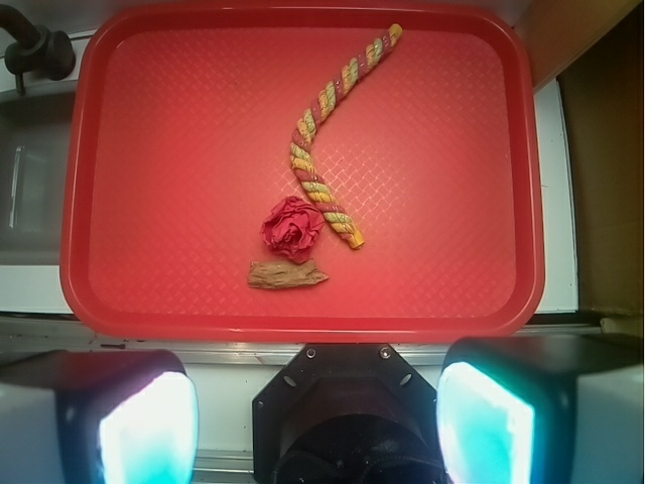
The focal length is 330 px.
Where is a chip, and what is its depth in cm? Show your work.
Location: (287, 274)
Edges: (248, 276), (324, 273)
Apparent size = sqrt((324 - 248)^2 + (276 - 273)^2) = 76 px
Actual size: about 6.2 cm
Distance = focal length * actual size / apparent size = 330 * 6.2 / 76 = 26.9 cm
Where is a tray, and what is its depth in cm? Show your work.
Location: (120, 182)
Edges: (68, 171), (538, 171)
Apparent size = 538 - 68 = 470 px
Actual size: about 41.0 cm
Distance = focal length * actual size / apparent size = 330 * 41.0 / 470 = 28.8 cm
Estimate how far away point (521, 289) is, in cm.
26.9
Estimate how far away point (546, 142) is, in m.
0.286
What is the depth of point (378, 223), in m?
0.281
